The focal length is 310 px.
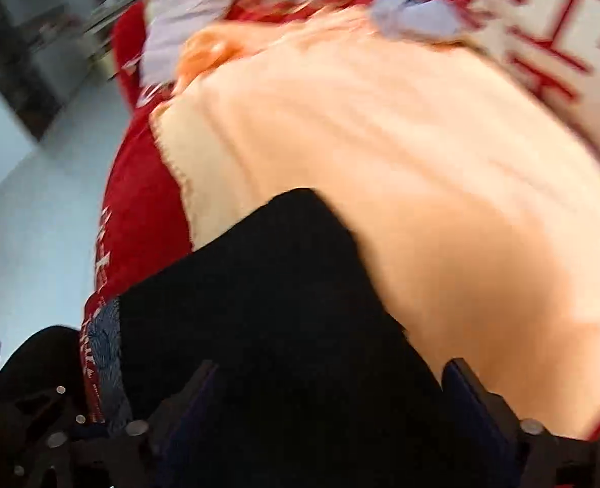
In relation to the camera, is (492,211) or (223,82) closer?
(492,211)

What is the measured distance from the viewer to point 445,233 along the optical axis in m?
0.185

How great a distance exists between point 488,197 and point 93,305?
0.323m

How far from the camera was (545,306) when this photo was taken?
5.90 inches

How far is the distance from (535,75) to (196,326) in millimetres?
391

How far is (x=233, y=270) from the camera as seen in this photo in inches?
6.96

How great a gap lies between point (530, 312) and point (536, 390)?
0.049 m

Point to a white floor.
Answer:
(35,197)

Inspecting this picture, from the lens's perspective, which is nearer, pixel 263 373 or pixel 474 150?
pixel 263 373

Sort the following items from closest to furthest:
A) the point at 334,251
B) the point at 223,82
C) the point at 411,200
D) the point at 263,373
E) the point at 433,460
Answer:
the point at 433,460, the point at 263,373, the point at 334,251, the point at 411,200, the point at 223,82

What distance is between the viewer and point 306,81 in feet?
0.947

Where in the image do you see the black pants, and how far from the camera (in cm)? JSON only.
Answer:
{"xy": [280, 329], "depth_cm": 15.3}

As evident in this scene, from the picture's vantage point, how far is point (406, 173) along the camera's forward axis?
8.39 inches

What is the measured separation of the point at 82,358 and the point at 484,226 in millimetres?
322

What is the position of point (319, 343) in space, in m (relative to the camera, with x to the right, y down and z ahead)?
(0.009, 0.048, 0.146)

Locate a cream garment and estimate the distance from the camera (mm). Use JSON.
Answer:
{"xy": [417, 186], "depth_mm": 206}

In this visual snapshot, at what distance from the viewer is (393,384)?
129 mm

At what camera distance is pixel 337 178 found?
0.218 m

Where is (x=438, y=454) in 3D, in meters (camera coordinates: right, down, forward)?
(0.061, 0.094, 0.108)

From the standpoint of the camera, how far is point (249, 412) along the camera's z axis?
0.441ft
